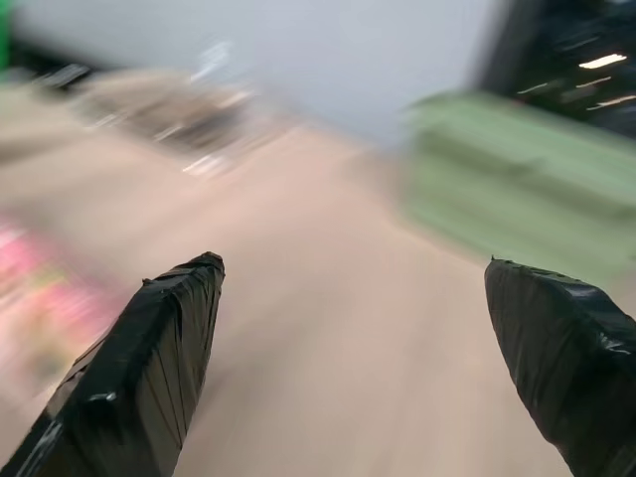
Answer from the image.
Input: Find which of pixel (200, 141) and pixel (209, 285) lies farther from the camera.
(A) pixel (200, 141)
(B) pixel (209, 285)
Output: (A)
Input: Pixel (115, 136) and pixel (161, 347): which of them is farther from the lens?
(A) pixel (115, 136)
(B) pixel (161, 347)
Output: (A)
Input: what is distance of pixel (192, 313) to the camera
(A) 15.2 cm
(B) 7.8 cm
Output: (B)
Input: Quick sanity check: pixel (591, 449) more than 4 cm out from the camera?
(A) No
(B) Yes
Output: (B)
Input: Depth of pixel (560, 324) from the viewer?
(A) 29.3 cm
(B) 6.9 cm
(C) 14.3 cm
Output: (B)
